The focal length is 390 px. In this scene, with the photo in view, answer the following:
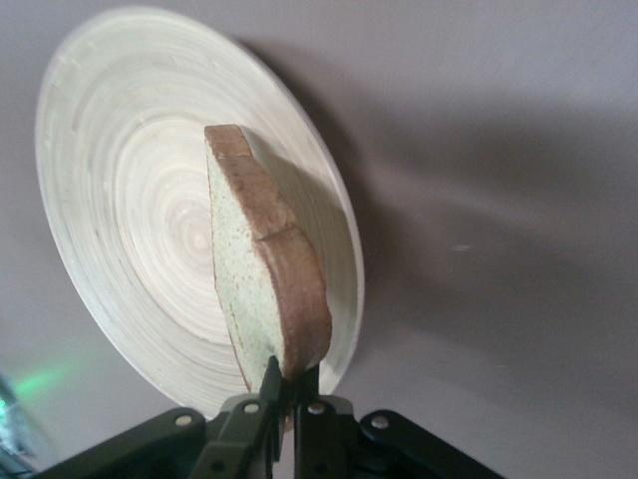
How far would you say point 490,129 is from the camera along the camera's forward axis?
186 mm

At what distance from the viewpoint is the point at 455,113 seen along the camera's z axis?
0.192m

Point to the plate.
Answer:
(121, 220)

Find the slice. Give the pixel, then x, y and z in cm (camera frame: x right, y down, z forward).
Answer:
(261, 289), at (-2.3, 1.9, 14.7)

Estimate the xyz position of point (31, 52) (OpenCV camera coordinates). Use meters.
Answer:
(-0.255, -0.165, 0.336)

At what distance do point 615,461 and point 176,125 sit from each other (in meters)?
0.329

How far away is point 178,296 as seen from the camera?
0.325m

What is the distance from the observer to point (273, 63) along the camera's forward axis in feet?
0.751

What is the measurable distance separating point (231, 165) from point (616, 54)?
6.54 inches

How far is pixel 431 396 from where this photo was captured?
9.95 inches

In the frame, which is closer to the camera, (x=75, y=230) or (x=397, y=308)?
(x=397, y=308)

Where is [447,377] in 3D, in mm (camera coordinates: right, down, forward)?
(79, 86, 243)

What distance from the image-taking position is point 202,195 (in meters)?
0.275

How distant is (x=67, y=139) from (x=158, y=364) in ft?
0.664

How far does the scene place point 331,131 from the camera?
226mm

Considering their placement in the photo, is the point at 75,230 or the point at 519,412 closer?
the point at 519,412

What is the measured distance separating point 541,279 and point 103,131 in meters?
0.309

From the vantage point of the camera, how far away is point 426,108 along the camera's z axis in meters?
0.197
